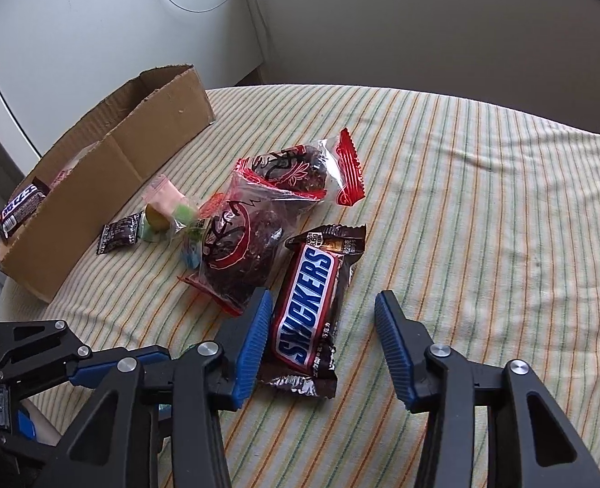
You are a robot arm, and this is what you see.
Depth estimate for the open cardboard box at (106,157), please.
Estimated at 18 cm.
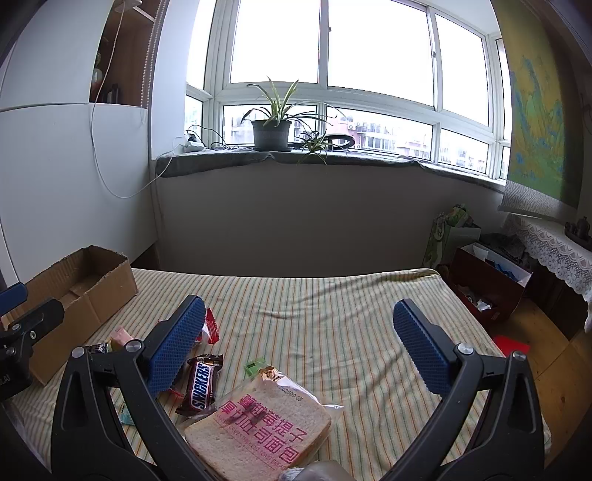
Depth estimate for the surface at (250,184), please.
Estimated at 74 cm.
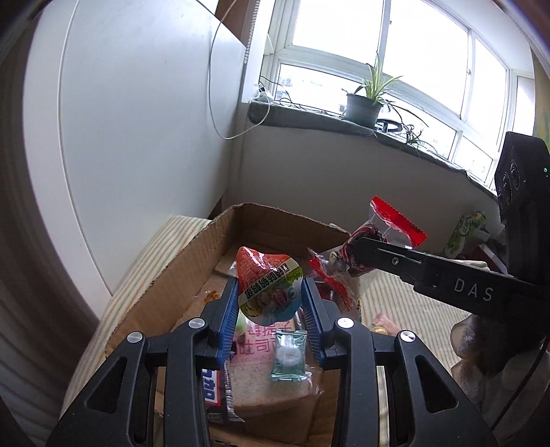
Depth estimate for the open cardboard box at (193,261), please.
Estimated at 21 cm.
